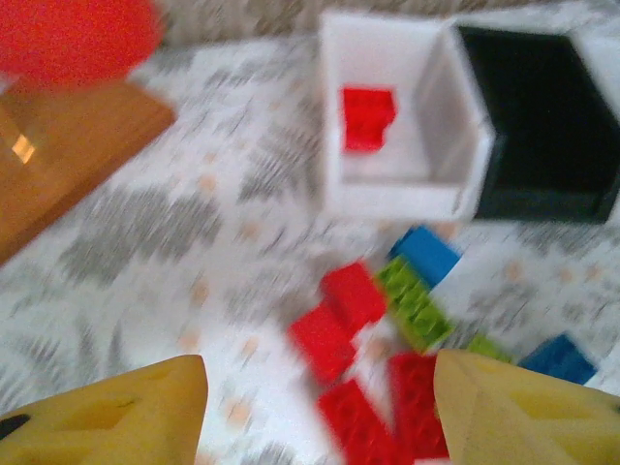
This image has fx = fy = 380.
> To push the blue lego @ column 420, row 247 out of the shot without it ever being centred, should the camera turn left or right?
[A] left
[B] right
A
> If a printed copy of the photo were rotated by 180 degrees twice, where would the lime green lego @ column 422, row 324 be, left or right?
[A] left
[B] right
B
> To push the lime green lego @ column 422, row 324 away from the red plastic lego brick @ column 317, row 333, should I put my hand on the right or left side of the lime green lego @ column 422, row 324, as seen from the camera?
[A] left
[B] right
A
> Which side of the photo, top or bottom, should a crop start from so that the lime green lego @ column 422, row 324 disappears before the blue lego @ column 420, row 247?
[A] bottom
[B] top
A
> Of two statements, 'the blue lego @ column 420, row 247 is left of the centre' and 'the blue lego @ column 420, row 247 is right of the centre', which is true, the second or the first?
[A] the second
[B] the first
A
